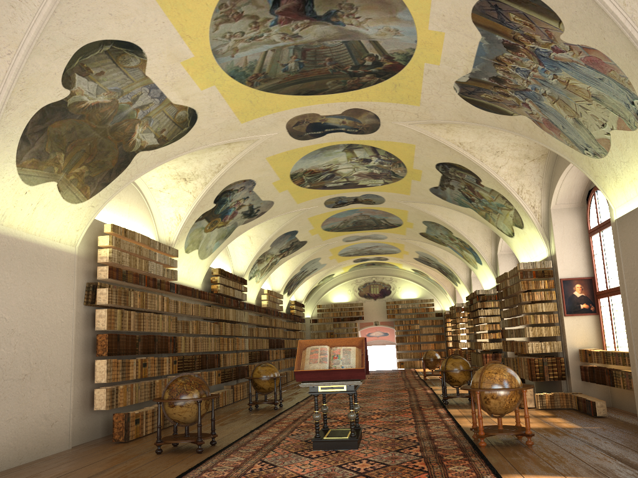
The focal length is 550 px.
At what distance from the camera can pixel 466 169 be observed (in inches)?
616

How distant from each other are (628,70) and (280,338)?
2696 centimetres

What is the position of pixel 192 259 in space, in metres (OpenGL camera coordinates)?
(-4.19, -0.32, -18.26)

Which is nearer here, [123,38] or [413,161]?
[123,38]

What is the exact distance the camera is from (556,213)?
14971 millimetres

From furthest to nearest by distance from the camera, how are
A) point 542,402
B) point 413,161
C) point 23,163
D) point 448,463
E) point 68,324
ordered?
1. point 413,161
2. point 542,402
3. point 68,324
4. point 23,163
5. point 448,463

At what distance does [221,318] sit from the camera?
787 inches

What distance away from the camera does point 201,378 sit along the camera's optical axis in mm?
10982

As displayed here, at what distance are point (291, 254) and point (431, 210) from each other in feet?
28.4

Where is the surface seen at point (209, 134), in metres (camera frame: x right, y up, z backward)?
(-2.61, 2.76, -13.12)

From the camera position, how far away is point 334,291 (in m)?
41.3

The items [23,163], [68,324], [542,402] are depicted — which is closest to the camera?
[23,163]

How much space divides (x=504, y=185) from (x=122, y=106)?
9.91 m

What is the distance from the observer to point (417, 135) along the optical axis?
47.7ft

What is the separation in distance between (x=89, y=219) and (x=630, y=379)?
11891 mm

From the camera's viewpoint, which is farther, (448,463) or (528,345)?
(528,345)

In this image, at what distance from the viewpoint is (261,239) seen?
23434mm

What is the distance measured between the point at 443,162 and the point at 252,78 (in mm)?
6726

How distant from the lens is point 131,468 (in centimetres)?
907

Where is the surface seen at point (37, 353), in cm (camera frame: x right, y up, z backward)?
(-532, -195, -1045)

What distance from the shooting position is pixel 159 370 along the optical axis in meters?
14.4

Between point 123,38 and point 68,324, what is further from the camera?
point 68,324

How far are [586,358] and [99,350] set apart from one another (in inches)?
454
